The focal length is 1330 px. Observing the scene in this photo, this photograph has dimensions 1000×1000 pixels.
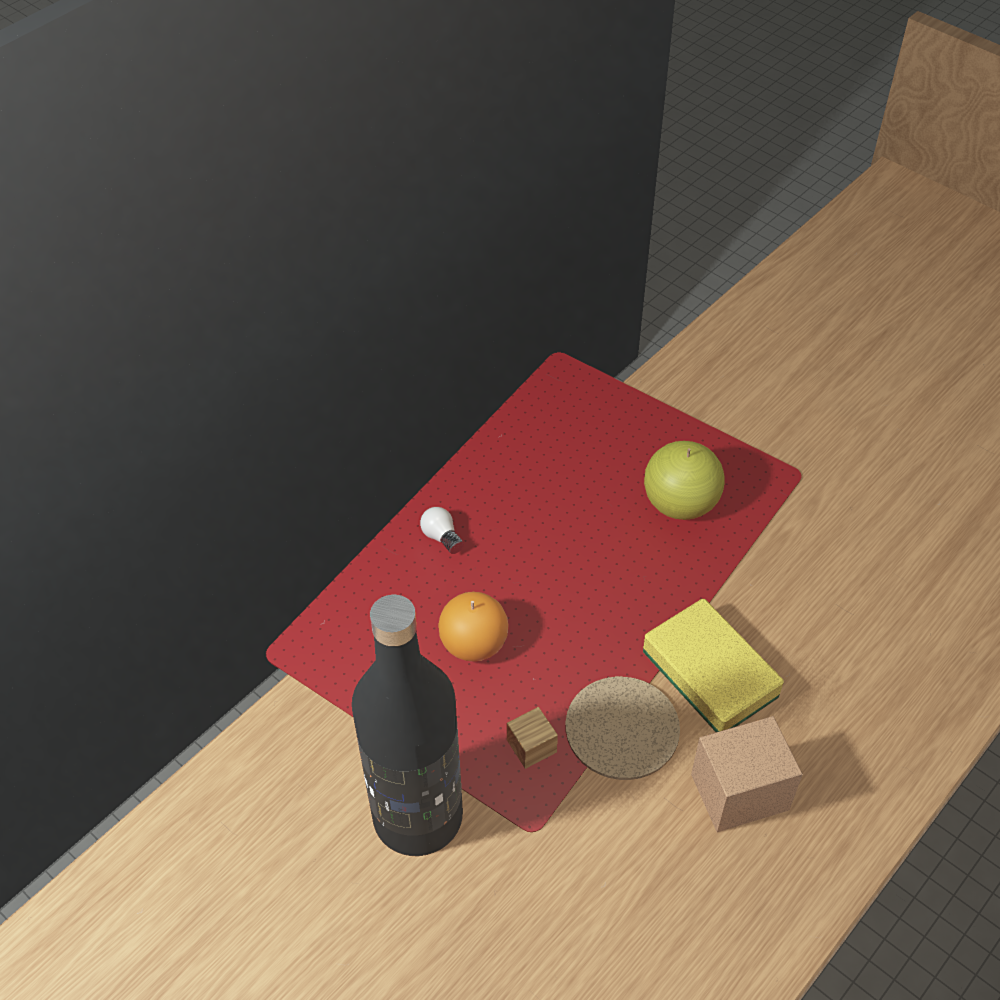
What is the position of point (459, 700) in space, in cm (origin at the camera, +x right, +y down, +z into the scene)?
(-3.6, 17.8, 118.5)

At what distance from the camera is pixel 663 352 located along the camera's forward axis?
145.7 cm

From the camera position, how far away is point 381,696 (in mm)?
934

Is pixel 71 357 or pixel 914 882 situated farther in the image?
pixel 914 882

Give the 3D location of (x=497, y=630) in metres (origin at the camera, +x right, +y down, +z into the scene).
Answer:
(-0.002, 0.115, 1.177)

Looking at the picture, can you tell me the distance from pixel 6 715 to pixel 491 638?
0.642m

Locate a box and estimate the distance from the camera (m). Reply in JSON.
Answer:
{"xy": [745, 773], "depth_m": 1.067}

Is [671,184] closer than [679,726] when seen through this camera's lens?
No

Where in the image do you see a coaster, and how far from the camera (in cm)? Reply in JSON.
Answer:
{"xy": [622, 728], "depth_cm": 116.2}

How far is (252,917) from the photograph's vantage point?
3.493 feet

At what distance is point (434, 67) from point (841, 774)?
860 mm

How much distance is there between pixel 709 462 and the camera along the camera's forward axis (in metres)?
1.269

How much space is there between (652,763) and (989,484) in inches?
18.74

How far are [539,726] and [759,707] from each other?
7.77 inches

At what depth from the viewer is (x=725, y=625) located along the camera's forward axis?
1199 millimetres

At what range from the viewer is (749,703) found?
3.771 feet

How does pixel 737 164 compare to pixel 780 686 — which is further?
pixel 737 164

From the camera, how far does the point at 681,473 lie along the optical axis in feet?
4.132

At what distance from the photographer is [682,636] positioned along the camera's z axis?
1.192m
